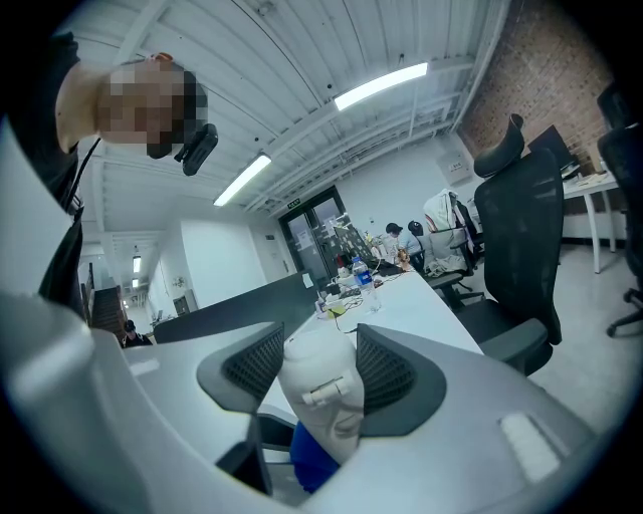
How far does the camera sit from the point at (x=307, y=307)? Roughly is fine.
0.8 m
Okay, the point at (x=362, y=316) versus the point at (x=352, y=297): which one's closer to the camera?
The point at (x=362, y=316)
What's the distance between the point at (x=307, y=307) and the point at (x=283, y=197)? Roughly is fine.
3.4 m
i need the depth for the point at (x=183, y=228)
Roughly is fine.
1.9 m
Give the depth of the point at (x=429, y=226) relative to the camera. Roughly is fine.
1.5 m
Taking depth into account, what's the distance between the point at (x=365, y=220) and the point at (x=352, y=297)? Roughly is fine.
2.7 m
